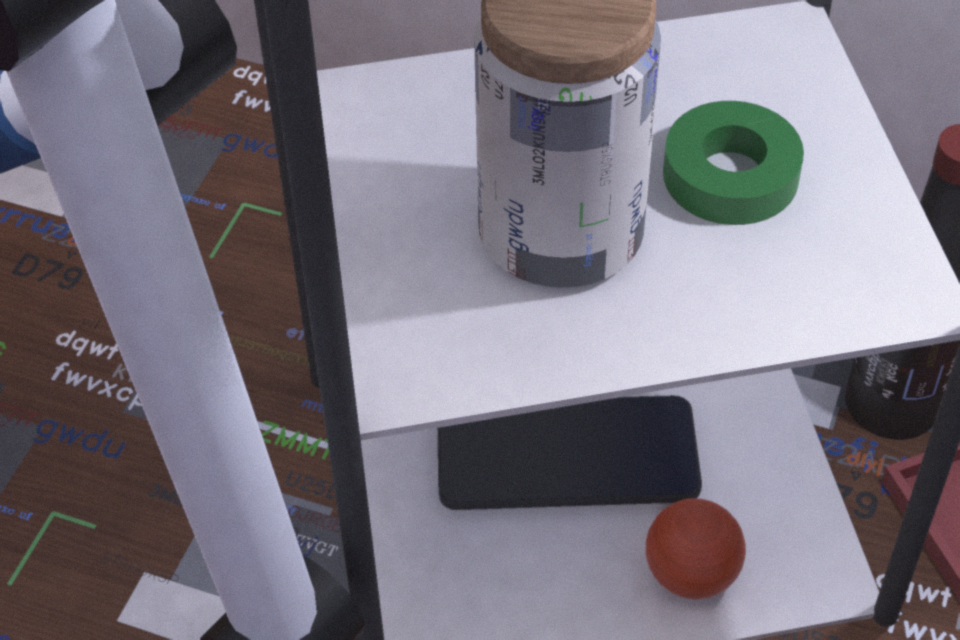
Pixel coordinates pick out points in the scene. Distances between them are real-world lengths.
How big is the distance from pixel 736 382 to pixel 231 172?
0.395 m

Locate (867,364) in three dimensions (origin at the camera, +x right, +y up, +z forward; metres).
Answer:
(0.235, -0.027, 1.039)

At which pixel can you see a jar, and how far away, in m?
(564, 134), 0.723 m

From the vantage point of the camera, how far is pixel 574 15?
0.712 metres

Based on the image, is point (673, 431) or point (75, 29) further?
point (673, 431)

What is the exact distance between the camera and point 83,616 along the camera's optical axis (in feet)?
3.284

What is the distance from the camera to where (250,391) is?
1.103m

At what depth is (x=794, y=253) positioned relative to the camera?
0.820 metres

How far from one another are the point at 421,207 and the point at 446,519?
26.0cm

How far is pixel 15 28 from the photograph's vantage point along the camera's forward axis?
509 mm

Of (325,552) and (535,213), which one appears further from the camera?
(325,552)

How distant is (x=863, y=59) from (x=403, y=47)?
389 mm

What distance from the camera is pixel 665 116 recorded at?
2.889 ft

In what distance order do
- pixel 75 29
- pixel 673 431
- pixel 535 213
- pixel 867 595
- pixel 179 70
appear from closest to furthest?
pixel 75 29 < pixel 179 70 < pixel 535 213 < pixel 867 595 < pixel 673 431

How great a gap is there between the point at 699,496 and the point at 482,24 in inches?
16.45

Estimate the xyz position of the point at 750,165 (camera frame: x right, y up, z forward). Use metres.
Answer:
(0.136, 0.077, 0.857)

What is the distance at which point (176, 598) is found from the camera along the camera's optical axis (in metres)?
1.008

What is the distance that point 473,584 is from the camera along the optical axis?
100.5 centimetres
